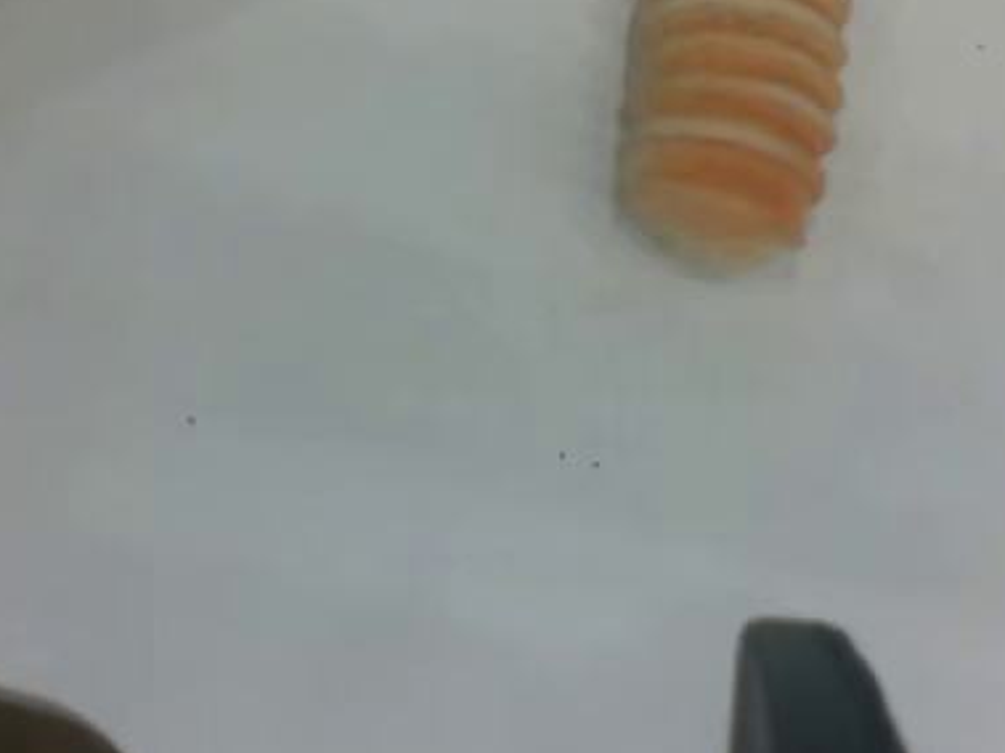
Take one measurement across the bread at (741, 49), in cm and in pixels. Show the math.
Actual size: about 6.2 cm
Edges: (631, 39), (845, 60)
Size in pixels = sqrt((845 - 631)^2 + (60 - 39)^2) = 215 px
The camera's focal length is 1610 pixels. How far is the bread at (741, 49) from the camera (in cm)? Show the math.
Distance from the camera = focal length * actual size / size in pixels = 1610 * 6.2 / 215 = 46.4 cm
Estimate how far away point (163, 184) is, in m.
0.489
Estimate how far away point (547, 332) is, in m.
0.468
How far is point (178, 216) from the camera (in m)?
0.484
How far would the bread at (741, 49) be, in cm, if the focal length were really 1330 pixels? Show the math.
Distance from the camera = focal length * actual size / size in pixels = 1330 * 6.2 / 215 = 38.4 cm
